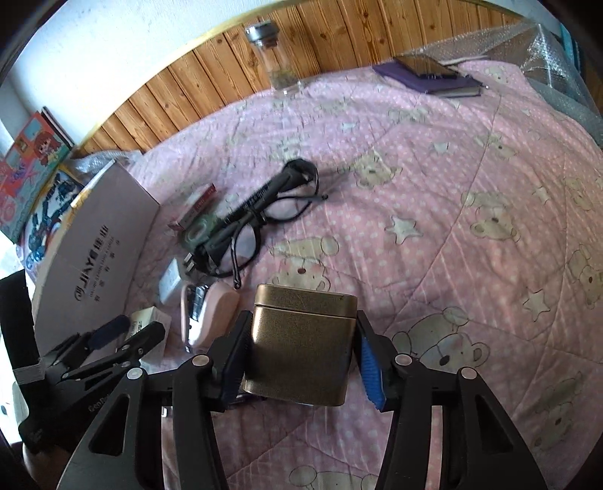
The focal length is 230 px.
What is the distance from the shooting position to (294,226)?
0.692ft

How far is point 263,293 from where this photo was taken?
4.21 inches

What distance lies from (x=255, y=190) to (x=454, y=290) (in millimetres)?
226

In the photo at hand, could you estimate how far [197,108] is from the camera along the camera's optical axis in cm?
51.5

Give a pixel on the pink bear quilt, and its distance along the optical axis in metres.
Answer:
(452,211), 0.164 metres

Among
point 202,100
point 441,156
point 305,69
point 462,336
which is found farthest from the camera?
point 202,100

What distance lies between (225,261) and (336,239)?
0.330ft

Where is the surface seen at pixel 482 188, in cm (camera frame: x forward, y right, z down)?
(16.3, 17.1, -6.3)

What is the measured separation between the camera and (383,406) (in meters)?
0.060

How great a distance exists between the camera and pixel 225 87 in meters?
0.469

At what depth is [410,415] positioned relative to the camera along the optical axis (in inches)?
1.91

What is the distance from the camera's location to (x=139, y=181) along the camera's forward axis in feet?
1.536

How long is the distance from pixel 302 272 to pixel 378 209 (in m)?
0.084

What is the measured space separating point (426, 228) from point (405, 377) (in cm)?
13.5

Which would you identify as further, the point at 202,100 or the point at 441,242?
the point at 202,100

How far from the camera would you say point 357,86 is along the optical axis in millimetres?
328

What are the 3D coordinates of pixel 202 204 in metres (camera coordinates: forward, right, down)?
(0.264, -0.122, -0.063)

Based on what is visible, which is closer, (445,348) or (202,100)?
(445,348)

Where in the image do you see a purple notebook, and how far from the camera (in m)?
(426, 81), 0.272 m
